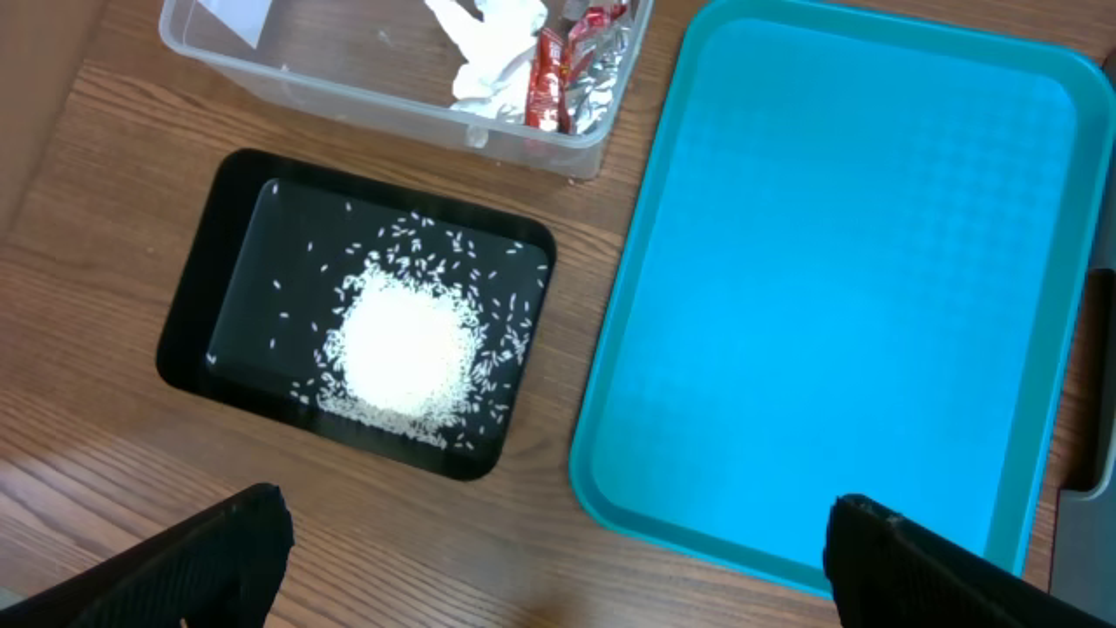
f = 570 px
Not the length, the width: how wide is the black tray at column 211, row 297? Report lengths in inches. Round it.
11 in.

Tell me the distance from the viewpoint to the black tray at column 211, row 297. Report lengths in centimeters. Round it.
44 cm.

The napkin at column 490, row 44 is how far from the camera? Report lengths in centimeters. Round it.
41 cm.

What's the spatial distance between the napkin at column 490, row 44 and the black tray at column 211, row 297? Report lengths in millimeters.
291 mm.

